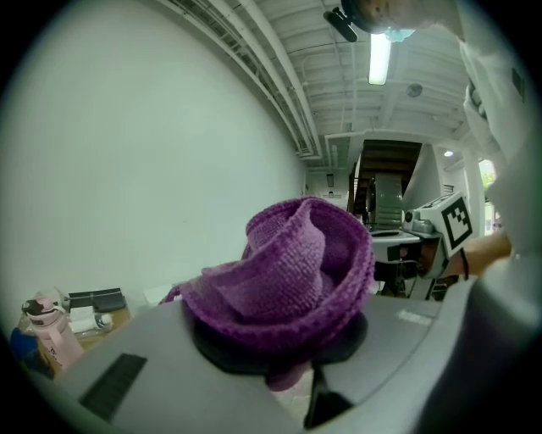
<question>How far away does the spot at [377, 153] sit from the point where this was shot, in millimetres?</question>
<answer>around 2150 mm</answer>
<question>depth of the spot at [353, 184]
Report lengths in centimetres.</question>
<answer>around 374 cm</answer>
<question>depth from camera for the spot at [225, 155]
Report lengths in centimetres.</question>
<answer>around 102 cm</answer>
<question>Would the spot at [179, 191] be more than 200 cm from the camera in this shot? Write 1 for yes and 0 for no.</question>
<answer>0</answer>
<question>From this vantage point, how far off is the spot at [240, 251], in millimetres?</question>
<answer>around 1261 mm</answer>
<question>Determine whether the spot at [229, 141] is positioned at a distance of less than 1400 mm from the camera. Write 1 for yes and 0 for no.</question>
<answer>1</answer>
